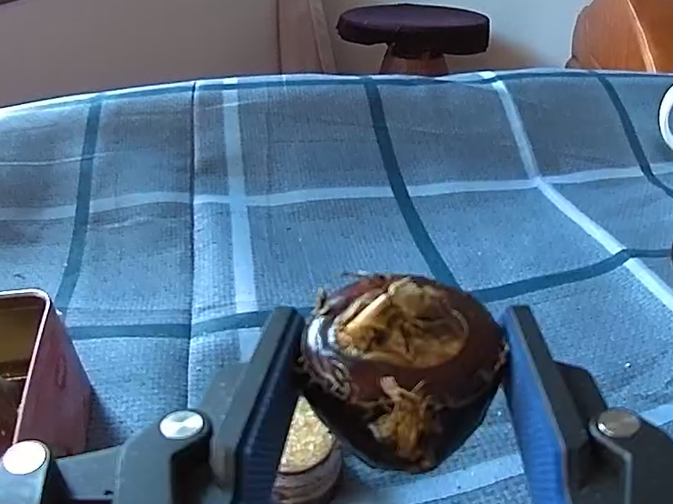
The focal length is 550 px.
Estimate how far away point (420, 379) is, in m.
0.10
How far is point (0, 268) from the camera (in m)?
0.26
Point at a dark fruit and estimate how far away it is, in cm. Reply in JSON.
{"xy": [404, 358], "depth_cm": 9.9}
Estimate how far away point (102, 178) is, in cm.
31.8
